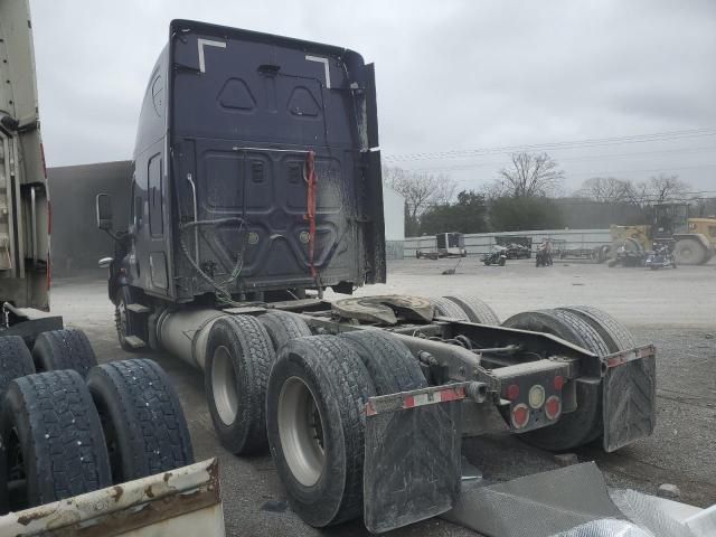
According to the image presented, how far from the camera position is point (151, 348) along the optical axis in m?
8.00

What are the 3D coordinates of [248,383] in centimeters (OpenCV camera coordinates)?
(-76, 80, 429)

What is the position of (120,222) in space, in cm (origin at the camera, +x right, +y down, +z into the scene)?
(-786, -154, 2025)

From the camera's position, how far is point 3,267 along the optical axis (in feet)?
14.0

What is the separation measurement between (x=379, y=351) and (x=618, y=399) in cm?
152

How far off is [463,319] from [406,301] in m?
0.69

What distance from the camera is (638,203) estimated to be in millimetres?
41969

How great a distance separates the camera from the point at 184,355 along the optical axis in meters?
6.25

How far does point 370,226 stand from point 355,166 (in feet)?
2.19

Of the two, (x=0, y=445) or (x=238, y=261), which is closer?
(x=0, y=445)

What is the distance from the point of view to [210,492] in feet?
6.84

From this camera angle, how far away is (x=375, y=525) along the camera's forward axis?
285 centimetres

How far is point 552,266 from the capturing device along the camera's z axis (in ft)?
95.9

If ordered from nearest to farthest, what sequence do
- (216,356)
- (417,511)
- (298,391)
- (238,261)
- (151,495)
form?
1. (151,495)
2. (417,511)
3. (298,391)
4. (216,356)
5. (238,261)

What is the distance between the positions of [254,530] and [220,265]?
10.2 feet

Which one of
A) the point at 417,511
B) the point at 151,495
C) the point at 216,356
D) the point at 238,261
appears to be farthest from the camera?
the point at 238,261

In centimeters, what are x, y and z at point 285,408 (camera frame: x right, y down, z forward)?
(-43, 84, 367)

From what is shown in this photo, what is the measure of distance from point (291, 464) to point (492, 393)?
124 cm

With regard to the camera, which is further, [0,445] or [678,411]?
[678,411]

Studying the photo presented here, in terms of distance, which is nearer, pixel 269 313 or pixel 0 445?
pixel 0 445

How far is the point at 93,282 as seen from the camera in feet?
82.0

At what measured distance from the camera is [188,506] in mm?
2035

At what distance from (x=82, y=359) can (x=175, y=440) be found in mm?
1590
